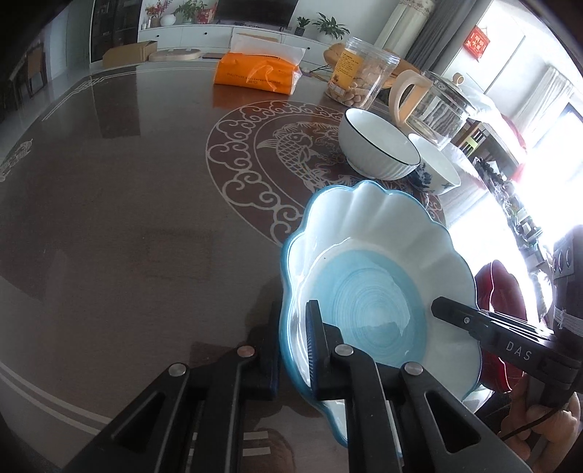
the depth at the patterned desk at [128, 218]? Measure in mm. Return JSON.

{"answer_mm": 150}

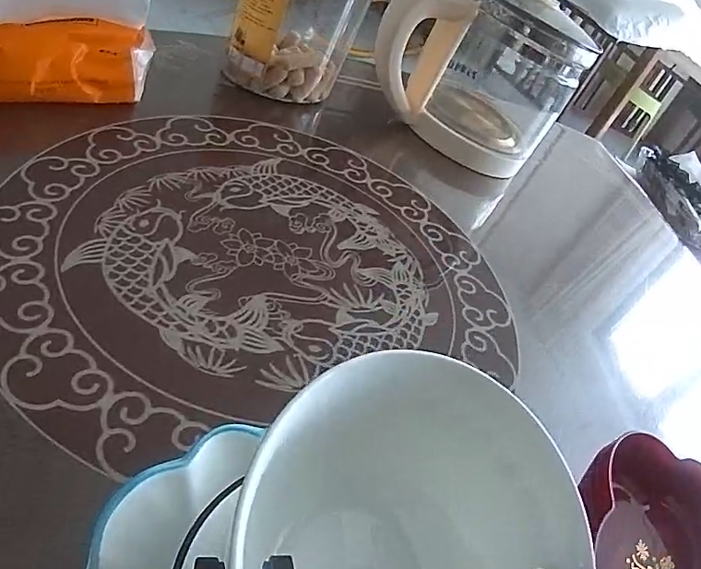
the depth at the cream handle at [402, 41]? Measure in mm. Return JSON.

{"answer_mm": 479}

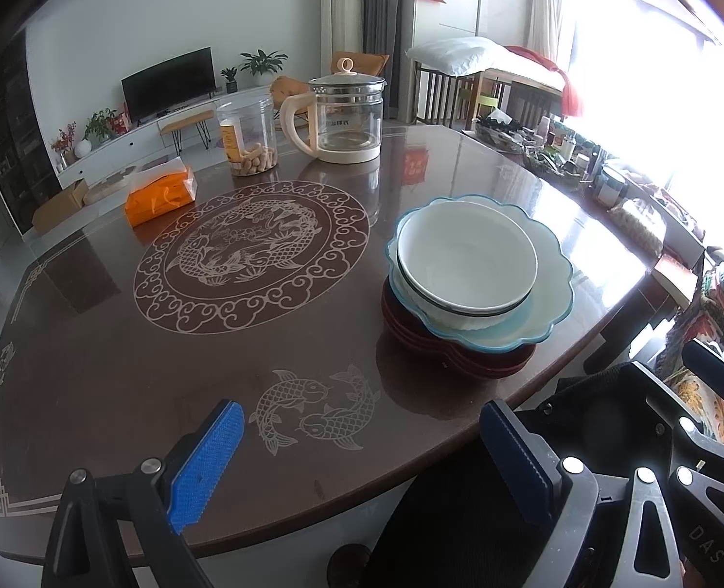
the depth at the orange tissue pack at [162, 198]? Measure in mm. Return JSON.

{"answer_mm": 449}

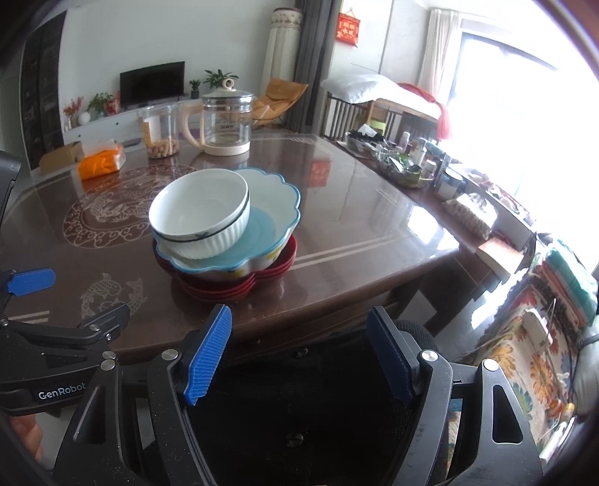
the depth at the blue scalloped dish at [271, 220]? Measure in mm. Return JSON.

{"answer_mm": 253}

